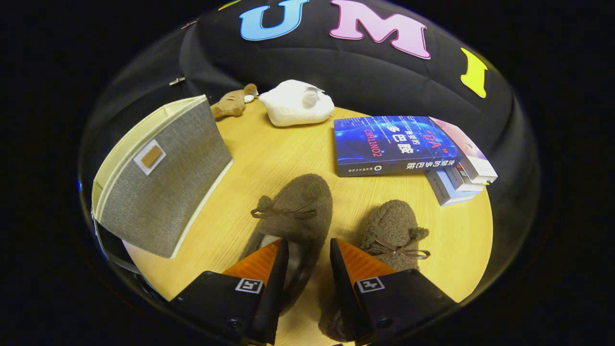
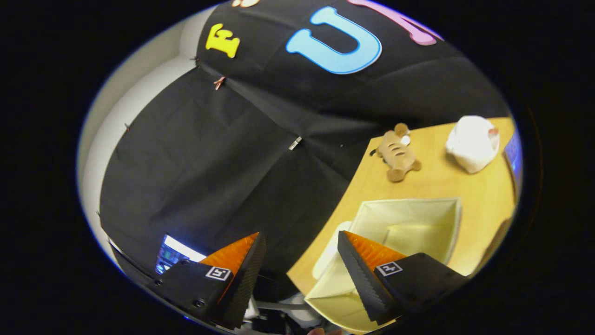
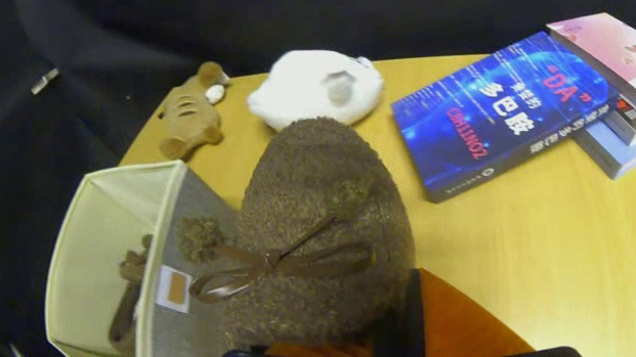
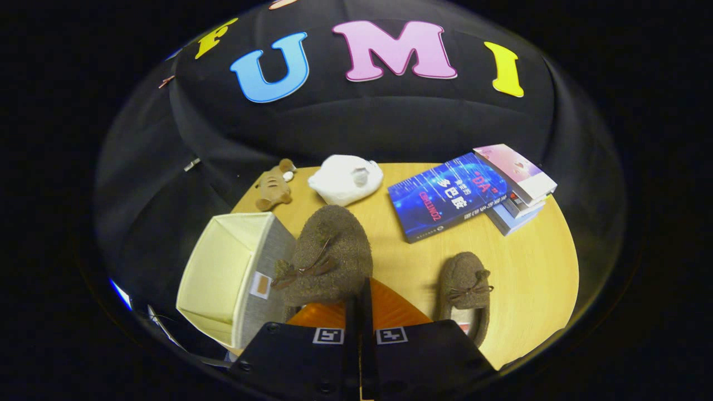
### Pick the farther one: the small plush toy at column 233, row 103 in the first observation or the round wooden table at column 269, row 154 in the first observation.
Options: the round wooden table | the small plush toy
the small plush toy

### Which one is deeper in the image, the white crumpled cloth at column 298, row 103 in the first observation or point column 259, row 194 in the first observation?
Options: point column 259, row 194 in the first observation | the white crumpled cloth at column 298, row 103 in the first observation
the white crumpled cloth at column 298, row 103 in the first observation

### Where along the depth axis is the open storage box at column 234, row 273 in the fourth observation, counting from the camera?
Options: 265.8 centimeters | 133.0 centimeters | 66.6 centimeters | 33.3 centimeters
33.3 centimeters

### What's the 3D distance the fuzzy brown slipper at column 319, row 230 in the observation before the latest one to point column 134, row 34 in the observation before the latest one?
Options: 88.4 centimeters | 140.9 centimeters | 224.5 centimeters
88.4 centimeters

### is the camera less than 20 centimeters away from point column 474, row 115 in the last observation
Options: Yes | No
No

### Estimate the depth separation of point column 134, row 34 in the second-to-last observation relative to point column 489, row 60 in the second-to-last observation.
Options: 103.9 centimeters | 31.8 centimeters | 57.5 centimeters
31.8 centimeters

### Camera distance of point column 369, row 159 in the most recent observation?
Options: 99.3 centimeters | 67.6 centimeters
67.6 centimeters

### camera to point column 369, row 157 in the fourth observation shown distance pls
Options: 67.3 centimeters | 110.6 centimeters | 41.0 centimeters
67.3 centimeters

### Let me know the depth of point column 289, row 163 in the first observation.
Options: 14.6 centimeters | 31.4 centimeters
31.4 centimeters

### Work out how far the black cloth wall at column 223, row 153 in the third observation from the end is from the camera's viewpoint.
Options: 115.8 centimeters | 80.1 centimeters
80.1 centimeters

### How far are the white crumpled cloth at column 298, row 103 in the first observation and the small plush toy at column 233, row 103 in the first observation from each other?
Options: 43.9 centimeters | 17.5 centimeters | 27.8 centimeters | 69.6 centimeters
27.8 centimeters

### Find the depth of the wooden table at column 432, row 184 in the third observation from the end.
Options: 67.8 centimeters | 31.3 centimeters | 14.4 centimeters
31.3 centimeters

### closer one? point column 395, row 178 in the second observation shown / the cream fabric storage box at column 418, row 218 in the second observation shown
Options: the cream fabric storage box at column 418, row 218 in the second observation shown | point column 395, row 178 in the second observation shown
the cream fabric storage box at column 418, row 218 in the second observation shown

